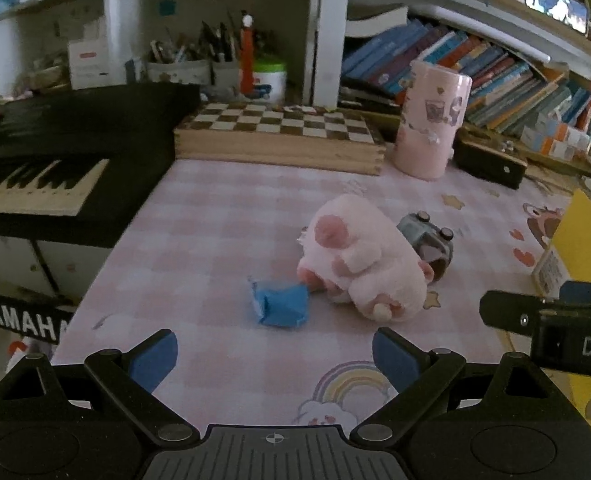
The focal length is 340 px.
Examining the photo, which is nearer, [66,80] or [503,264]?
[503,264]

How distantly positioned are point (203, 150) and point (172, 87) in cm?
19.1

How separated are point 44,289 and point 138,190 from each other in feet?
2.979

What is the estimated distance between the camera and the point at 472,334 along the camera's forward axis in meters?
0.259

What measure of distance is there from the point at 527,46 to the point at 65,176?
84.5 cm

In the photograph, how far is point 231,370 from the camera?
0.718 ft

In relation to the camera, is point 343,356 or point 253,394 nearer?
point 253,394

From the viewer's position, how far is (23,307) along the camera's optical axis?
65.0 centimetres

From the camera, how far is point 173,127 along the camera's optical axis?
1.506 feet

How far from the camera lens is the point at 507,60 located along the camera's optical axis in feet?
1.747

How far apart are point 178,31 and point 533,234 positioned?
0.851 metres

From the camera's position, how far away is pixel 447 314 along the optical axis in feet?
0.904

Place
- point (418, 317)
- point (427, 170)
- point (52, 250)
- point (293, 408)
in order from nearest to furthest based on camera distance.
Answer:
point (293, 408)
point (418, 317)
point (427, 170)
point (52, 250)

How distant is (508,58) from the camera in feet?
1.735

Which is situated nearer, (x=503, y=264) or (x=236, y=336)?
(x=236, y=336)

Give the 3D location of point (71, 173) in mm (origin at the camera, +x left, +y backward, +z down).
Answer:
(299, -381, -92)

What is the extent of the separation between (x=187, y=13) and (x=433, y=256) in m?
0.788

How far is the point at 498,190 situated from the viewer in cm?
48.4

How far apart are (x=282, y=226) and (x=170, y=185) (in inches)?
6.19

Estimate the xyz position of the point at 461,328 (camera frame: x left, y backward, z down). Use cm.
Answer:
(-14.3, -26.3, 7.5)

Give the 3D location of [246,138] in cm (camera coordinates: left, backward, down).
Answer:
(6.3, -43.6, -13.5)

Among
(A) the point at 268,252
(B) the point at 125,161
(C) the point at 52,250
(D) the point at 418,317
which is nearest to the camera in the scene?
(D) the point at 418,317

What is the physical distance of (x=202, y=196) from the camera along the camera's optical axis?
0.386 metres
